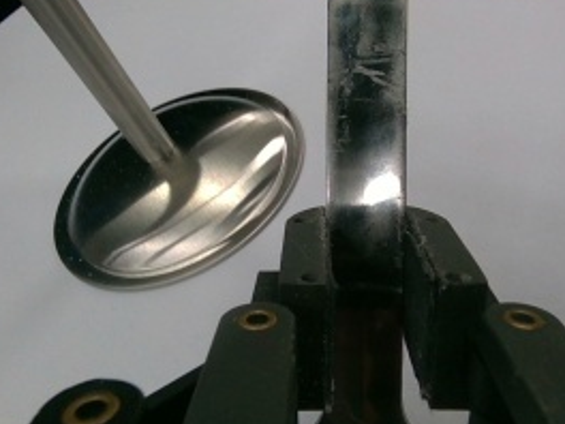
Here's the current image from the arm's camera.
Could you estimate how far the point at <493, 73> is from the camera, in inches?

9.6 in

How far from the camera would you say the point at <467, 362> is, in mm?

74 mm

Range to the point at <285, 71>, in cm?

30.9 cm

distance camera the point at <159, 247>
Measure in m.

0.239 m

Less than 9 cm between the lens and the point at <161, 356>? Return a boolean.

False

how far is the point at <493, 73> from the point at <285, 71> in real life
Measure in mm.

130 mm

